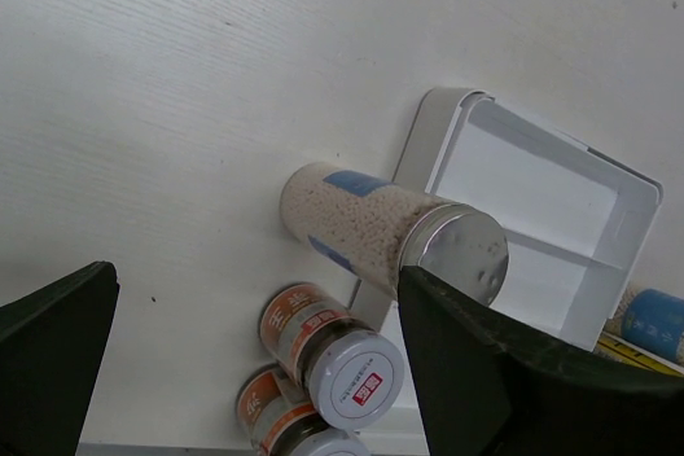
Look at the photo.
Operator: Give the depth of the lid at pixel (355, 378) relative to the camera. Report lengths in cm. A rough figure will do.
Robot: 30cm
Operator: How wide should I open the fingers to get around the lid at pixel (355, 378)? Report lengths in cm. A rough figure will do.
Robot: 6cm
